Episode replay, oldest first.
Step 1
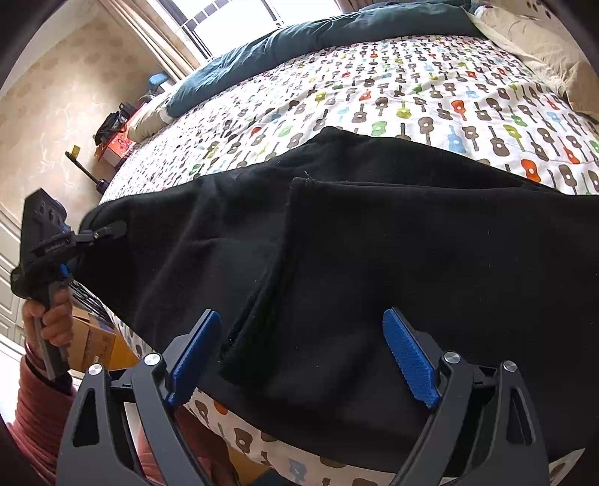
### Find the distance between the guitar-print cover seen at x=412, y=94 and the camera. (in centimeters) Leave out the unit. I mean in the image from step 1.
21.9

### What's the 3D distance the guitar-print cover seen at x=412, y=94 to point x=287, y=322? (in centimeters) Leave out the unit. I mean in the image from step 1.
30.1

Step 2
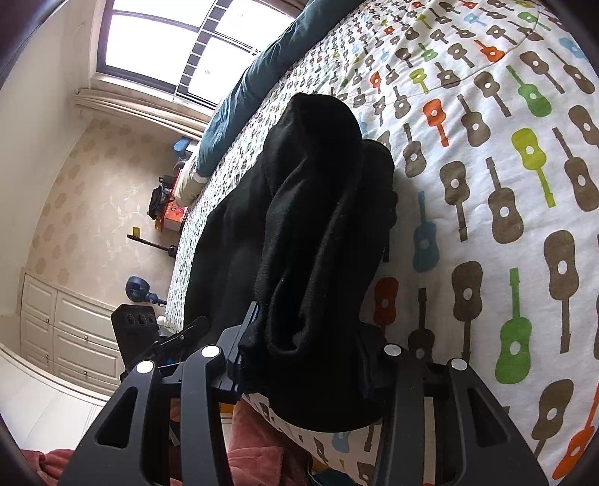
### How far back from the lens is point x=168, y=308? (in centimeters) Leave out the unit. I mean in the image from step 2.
108.0

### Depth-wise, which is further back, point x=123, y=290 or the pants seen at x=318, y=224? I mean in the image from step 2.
point x=123, y=290

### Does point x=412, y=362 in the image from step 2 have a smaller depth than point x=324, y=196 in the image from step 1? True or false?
true

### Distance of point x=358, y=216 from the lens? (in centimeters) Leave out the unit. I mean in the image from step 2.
9.7

